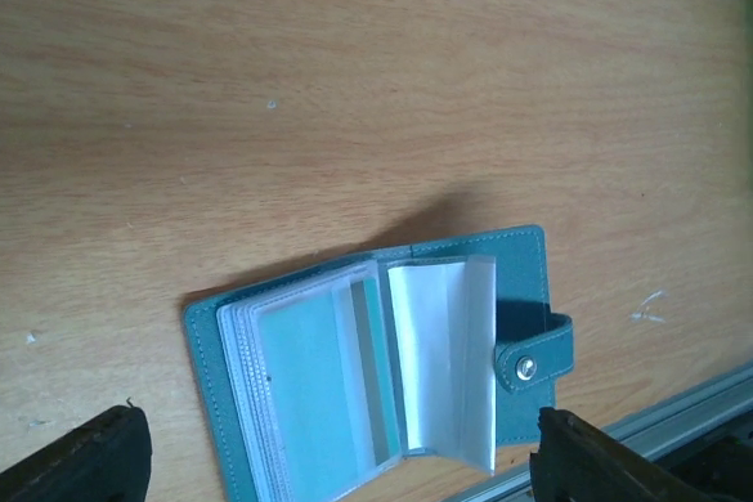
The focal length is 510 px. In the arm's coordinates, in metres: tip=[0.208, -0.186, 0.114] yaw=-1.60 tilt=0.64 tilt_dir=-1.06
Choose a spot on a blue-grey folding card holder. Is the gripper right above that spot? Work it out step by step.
Blue-grey folding card holder: pixel (357, 363)
Going straight down, the gripper lands at: (191, 316)
Gap right in the picture ≈ 0.064 m
Gap up in the picture ≈ -0.025 m
Picture right, in the arm's axes = (cos(yaw), sin(yaw)) = (cos(-1.60), sin(-1.60)) = (-0.029, -1.000)
Picture up, in the arm's axes = (-sin(yaw), cos(yaw)) = (1.000, -0.029)
Move = gap right × picture right + gap up × picture up = 0.064 × (-0.029, -1.000) + (-0.025) × (1.000, -0.029) = (-0.027, -0.063) m
Goal = tip + move = (0.208, -0.186) + (-0.027, -0.063) = (0.181, -0.249) m
Length of the move = √((-0.027)² + (-0.063)²) = 0.069 m
Lined up (within 0.02 m)? 0.069 ≥ 0.02, so no
